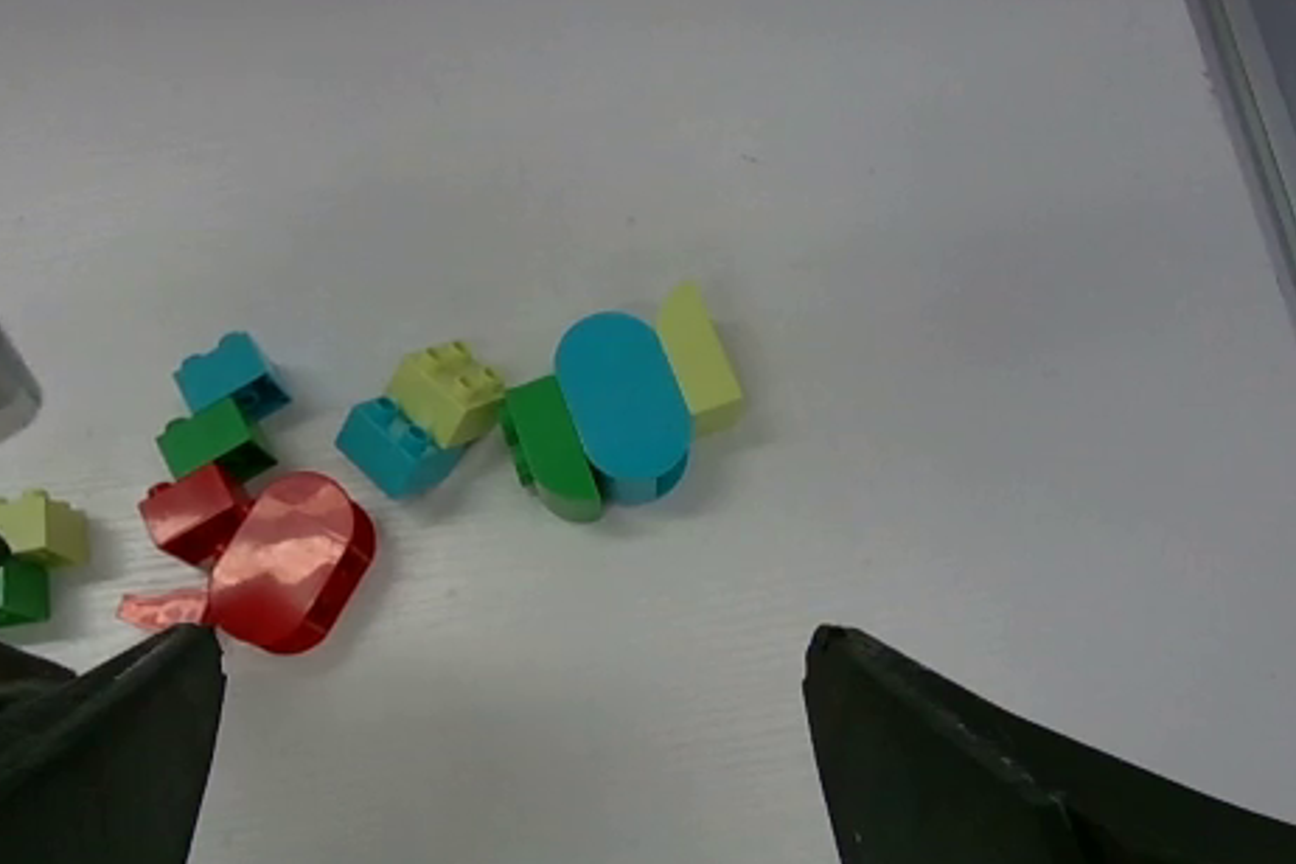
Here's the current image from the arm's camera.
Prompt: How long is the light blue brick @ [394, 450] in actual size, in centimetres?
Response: 3.9 centimetres

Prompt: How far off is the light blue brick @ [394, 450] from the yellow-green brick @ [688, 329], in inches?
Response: 4.3 inches

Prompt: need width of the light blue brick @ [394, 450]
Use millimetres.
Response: 25 millimetres

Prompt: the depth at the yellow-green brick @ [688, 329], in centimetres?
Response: 38.2 centimetres

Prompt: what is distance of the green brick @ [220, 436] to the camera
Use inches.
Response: 15.4 inches

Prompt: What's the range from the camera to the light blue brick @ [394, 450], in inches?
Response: 15.0 inches

